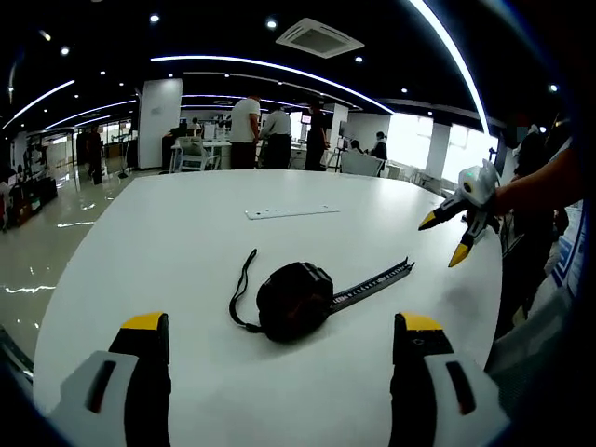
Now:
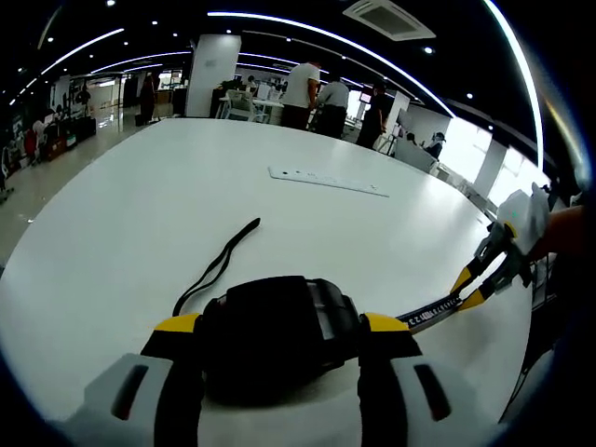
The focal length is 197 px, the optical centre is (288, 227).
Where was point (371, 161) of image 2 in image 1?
[321, 183]
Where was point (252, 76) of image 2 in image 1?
[196, 117]
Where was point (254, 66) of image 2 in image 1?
[197, 106]
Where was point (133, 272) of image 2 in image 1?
[187, 300]
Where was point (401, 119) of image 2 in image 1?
[343, 130]
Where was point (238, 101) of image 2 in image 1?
[189, 147]
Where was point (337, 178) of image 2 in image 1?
[297, 207]
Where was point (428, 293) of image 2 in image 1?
[382, 268]
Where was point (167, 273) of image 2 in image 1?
[211, 294]
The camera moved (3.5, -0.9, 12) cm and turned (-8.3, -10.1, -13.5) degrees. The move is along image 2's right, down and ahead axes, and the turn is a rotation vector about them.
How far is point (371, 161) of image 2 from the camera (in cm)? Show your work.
In image 1: (321, 183)
Lens distortion: too large to triangulate
Estimated depth ≈ 72.0 cm
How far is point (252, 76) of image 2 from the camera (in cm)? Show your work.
In image 1: (196, 117)
Lens distortion: too large to triangulate
Estimated depth ≈ 488.4 cm
